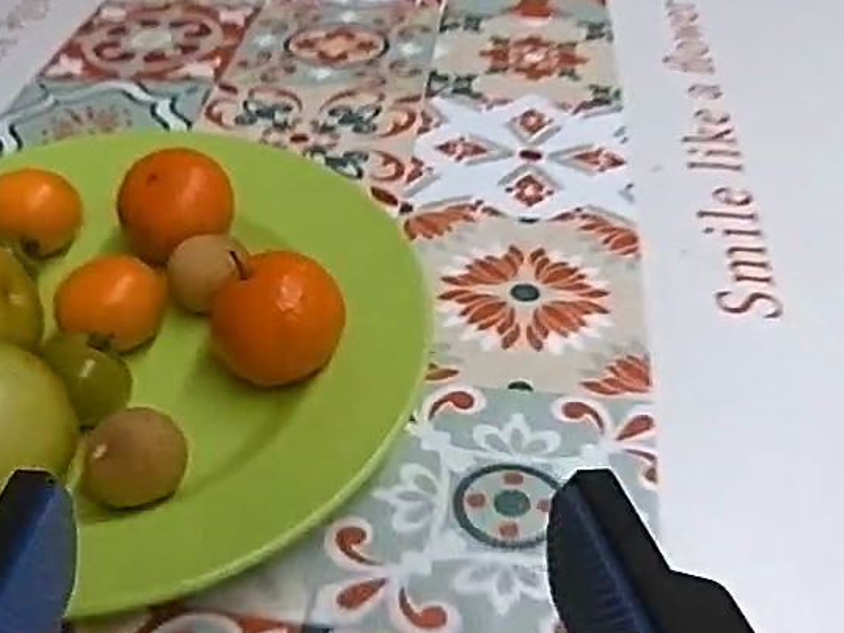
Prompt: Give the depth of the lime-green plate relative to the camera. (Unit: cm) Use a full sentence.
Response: Looking through the camera, the lime-green plate is about 25.7cm away.

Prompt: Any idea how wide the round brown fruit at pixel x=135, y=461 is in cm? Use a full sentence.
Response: The estimated width of the round brown fruit at pixel x=135, y=461 is 2.8cm.

